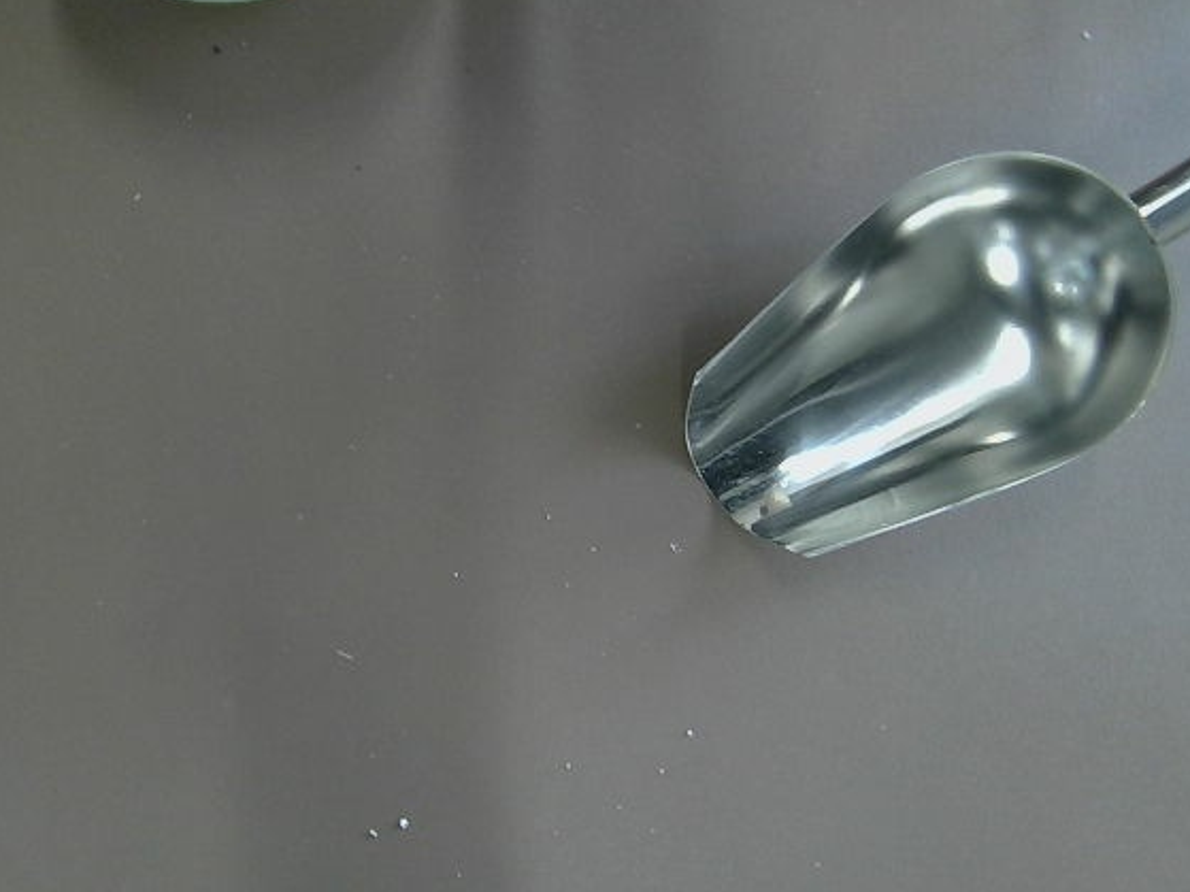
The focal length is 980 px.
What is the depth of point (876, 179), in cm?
33.7
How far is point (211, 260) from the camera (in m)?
0.343
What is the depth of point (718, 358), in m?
0.323
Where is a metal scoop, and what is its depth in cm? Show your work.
Pixel: (976, 335)
Edge pixels: (909, 183), (1018, 481)
Size in the image = sqrt((1018 - 909)**2 + (481 - 183)**2) = 317 px
Actual size ~ 10.1 cm
Distance = focal length * actual size / size in the image = 980 * 10.1 / 317 = 31.2 cm
